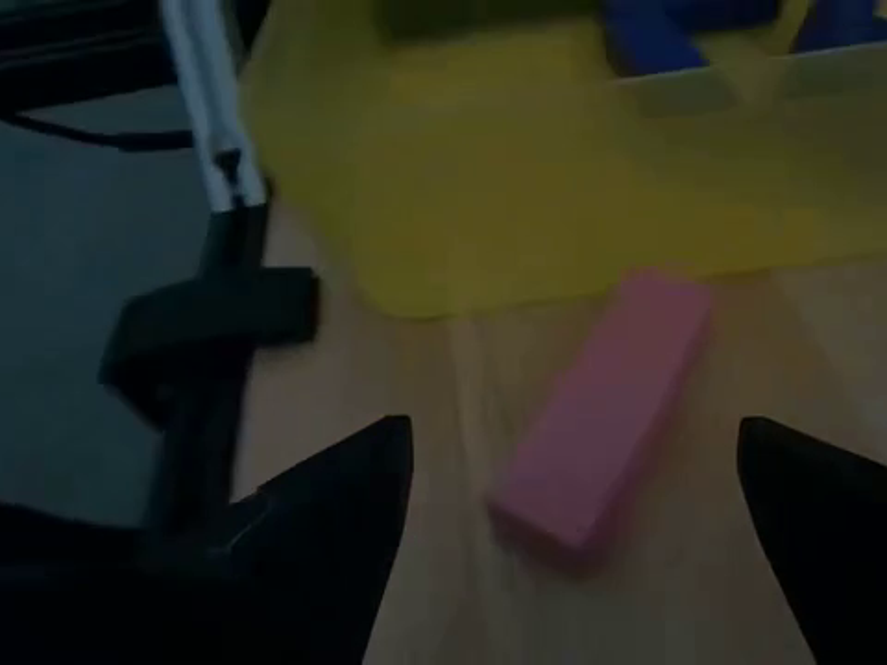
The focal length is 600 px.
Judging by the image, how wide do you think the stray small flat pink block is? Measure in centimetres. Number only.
2.5
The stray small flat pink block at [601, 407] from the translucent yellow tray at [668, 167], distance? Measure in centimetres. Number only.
5.8
